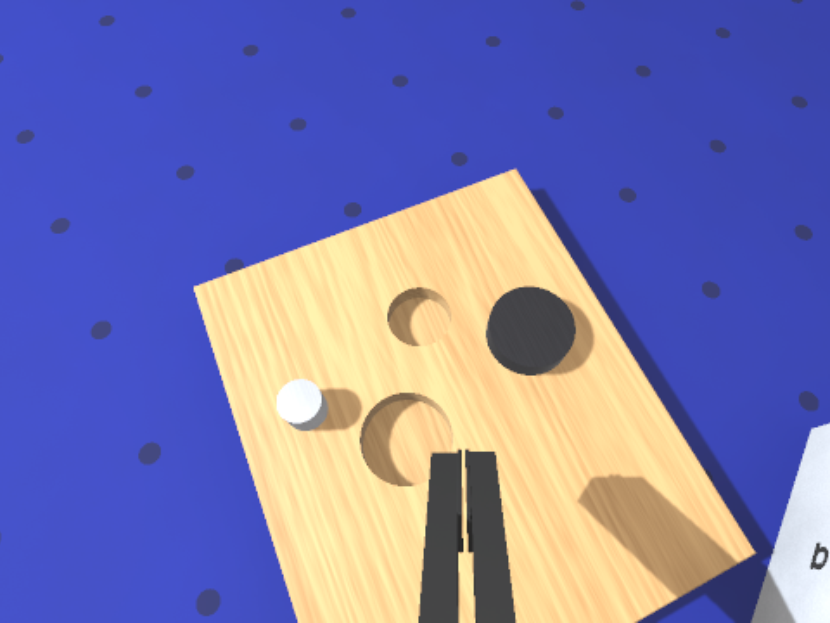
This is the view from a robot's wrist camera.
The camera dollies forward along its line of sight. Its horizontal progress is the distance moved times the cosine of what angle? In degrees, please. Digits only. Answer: 67
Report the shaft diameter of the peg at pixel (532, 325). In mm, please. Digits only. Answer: 33
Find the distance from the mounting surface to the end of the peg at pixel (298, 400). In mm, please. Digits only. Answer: 14
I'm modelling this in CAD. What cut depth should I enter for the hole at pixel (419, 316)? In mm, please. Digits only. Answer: 10
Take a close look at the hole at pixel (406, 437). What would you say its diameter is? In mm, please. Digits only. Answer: 33
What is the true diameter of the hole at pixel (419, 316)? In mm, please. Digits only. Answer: 25
